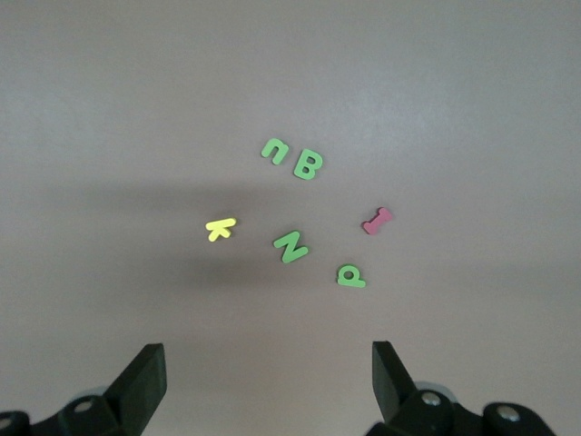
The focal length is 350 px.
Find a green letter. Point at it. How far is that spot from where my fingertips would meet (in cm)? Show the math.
Where the fingertips would meet: pixel (269, 347), depth ≈ 16.4 cm
Green letter: pixel (293, 253), depth ≈ 40.1 cm
Forward = object depth - fingertip depth = 40.1 - 16.4 = 23.7 cm
Right of the fingertips ≈ 1.2 cm
Down from the fingertips ≈ -2.1 cm
Distance = √(forward² + right² + down²) = √(23.7² + 1.2² + (-2.1)²) = 23.8 cm
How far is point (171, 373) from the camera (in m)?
0.440
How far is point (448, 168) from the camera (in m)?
0.385
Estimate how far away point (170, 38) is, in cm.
36.8
